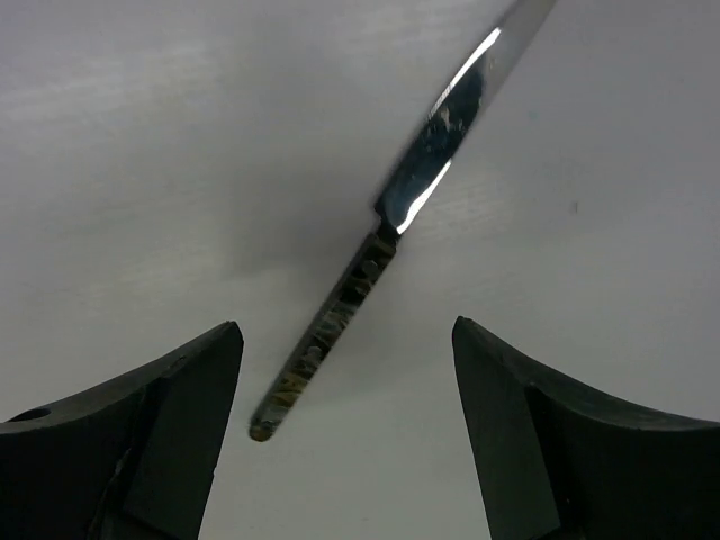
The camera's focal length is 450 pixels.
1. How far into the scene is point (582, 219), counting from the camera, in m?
0.199 m
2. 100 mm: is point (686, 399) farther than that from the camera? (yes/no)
Yes
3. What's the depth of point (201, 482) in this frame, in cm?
11.3 cm
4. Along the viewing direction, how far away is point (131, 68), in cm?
15.3 cm
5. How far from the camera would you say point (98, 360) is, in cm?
19.7 cm
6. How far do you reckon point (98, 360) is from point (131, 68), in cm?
12.5 cm
